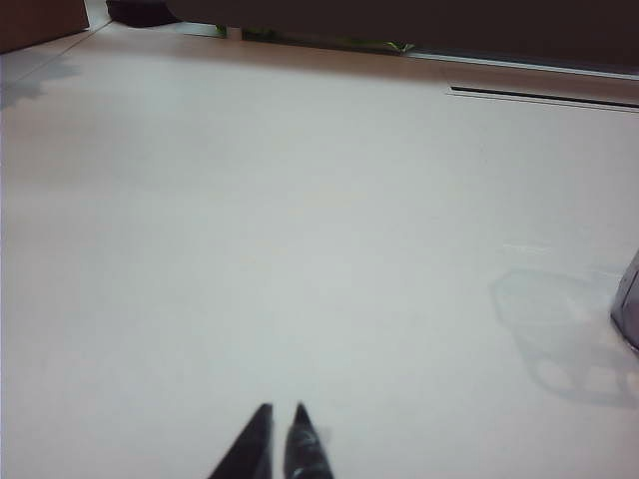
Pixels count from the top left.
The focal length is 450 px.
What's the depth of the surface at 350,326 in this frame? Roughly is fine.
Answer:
27 centimeters.
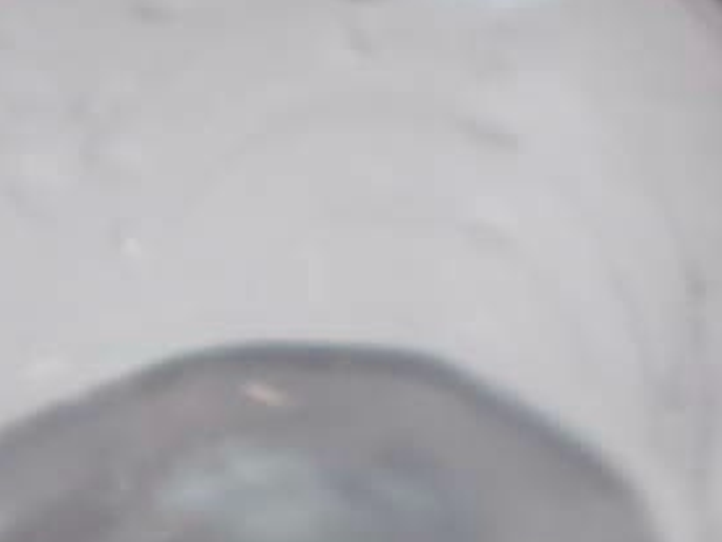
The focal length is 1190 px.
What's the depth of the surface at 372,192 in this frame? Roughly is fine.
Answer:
31 centimeters.
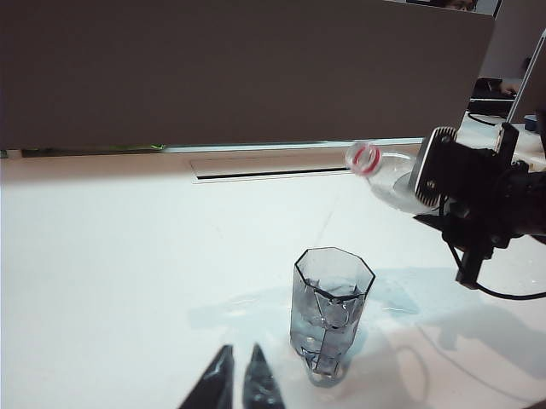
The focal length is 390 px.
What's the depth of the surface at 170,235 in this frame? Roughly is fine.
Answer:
58 centimeters.
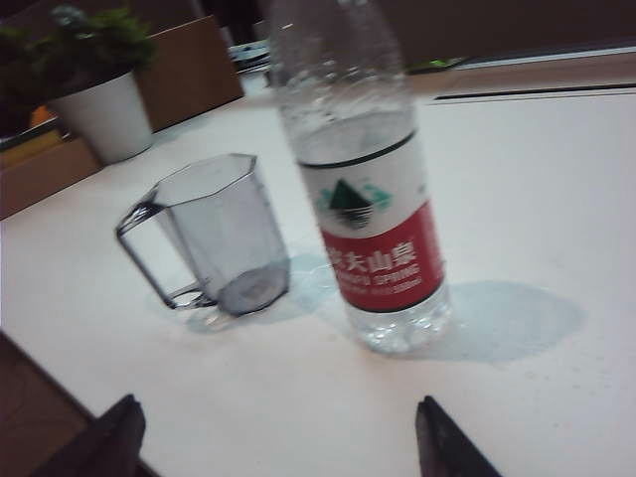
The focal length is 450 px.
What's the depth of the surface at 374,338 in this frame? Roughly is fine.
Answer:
26 centimeters.
